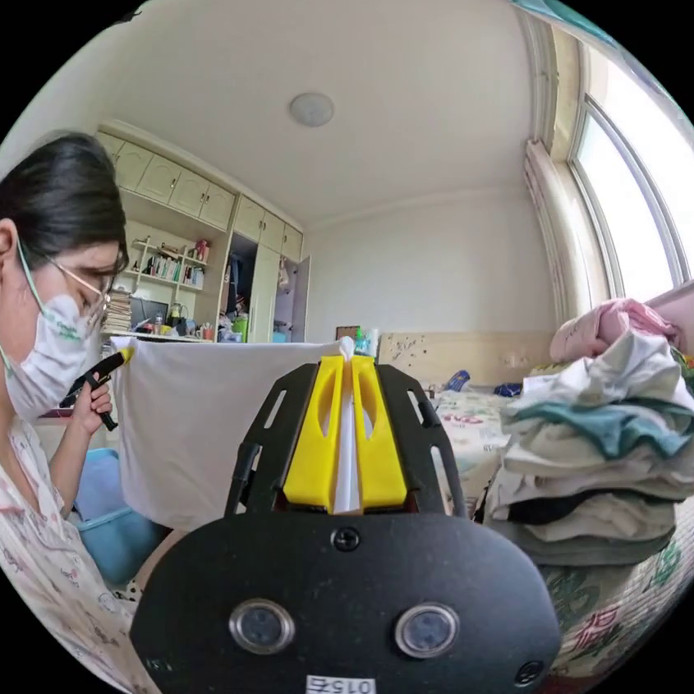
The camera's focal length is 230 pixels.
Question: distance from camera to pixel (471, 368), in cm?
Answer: Close to 318.6 cm.

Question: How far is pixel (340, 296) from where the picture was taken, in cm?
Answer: Approximately 451.2 cm.

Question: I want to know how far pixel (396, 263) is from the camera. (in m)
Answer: Somewhere near 4.037 m.

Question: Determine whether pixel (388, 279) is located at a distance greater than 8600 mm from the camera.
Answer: no

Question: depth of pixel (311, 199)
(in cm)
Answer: Estimated at 420.8 cm.

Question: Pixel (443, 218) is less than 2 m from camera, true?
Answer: no

